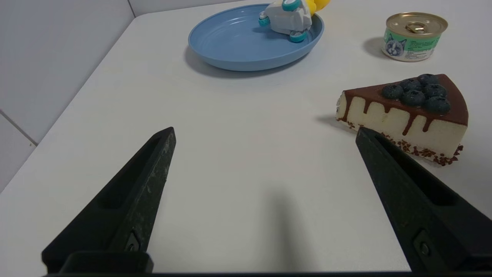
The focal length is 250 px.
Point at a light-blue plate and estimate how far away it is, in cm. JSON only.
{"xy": [240, 46], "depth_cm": 37.9}
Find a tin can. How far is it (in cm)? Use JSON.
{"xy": [416, 29], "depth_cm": 29.3}
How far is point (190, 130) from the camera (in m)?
0.264
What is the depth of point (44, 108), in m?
0.295
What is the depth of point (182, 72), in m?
0.352
